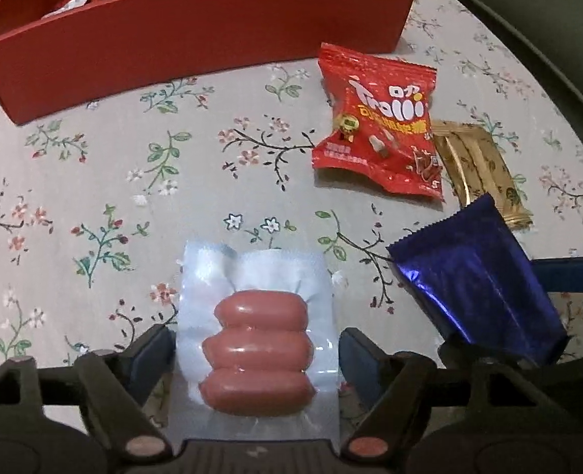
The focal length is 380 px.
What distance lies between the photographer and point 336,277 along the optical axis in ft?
0.580

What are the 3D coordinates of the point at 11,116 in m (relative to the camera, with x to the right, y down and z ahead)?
(-0.178, -0.080, 0.187)

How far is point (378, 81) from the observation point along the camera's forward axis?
0.221 metres

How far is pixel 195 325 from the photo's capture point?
147 mm

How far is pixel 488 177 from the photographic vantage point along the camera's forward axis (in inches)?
7.98

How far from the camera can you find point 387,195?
20.1 centimetres

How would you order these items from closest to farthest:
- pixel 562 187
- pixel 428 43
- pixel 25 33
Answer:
pixel 25 33 → pixel 562 187 → pixel 428 43

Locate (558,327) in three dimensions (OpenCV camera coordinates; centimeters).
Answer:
(14.1, 4.5, 15.9)

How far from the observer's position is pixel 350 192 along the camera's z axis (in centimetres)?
19.9

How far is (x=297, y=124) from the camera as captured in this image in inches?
8.47

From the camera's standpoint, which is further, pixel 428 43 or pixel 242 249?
pixel 428 43

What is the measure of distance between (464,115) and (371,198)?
11.1cm

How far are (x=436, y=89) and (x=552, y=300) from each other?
6.45 inches

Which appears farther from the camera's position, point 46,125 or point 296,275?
point 46,125

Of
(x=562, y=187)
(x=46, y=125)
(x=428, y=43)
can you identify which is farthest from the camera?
(x=428, y=43)

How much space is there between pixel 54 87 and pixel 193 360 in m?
0.182

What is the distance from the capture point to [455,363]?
0.148 metres

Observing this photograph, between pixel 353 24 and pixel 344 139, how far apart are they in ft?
0.337

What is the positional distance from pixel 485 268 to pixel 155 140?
188mm

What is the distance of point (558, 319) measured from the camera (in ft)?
0.530

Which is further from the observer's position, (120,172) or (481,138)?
(481,138)

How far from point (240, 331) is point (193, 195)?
0.078 meters

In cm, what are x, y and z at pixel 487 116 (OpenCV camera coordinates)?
(14.6, -8.9, 24.4)
